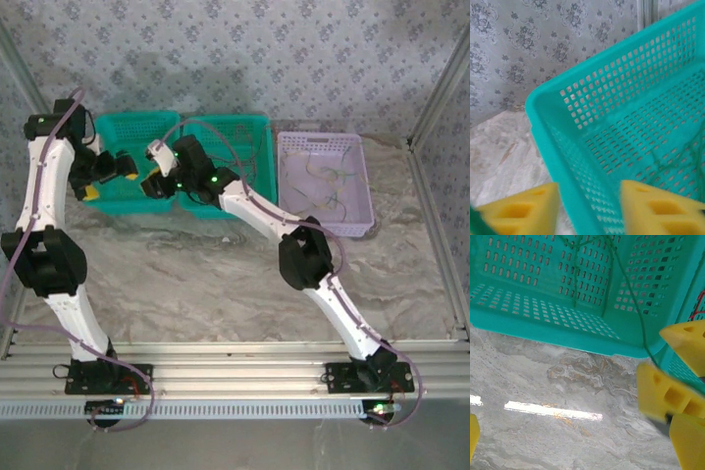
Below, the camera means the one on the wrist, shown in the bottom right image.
The move that takes the tool tip to the teal basket located at (x=535, y=330), in its own frame, is thirty-five millimetres to the left, fourteen millimetres up and ninety-nine millimetres forward.
